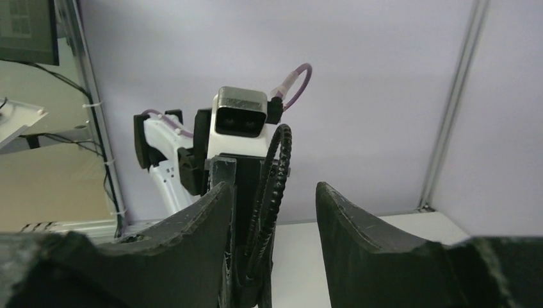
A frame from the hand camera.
Prompt: If I'm looking through this camera, how far away is the spot at (76, 210)? Reply in plain English.
Response: Looks like 87.1 cm.

Prompt: I want to know how far the spot at (273, 47) is from the camera. Reply in plain English.
Response: The spot at (273, 47) sits about 71.6 cm away.

Prompt: Give the depth of the spot at (295, 278) relative to the camera. Reply in plain English.
Response: Approximately 67.0 cm.

